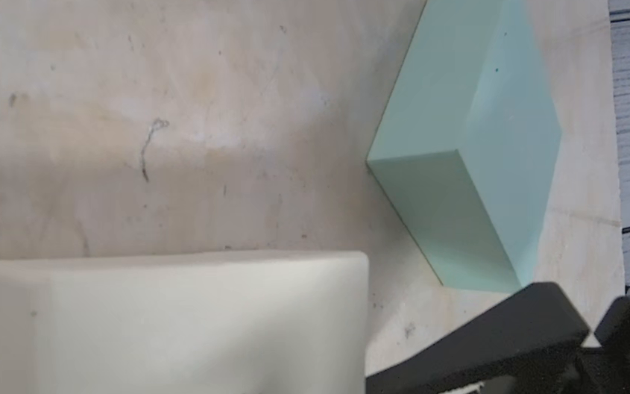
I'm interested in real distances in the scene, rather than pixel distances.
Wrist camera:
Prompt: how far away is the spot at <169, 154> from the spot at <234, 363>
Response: 6.0 cm

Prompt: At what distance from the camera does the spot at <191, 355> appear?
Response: 8.6 cm

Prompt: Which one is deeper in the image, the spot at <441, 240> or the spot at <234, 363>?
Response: The spot at <441, 240>

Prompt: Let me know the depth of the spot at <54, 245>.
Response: 10.2 cm

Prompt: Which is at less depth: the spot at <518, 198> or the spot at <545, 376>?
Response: The spot at <545, 376>

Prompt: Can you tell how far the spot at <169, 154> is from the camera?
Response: 13.1 cm

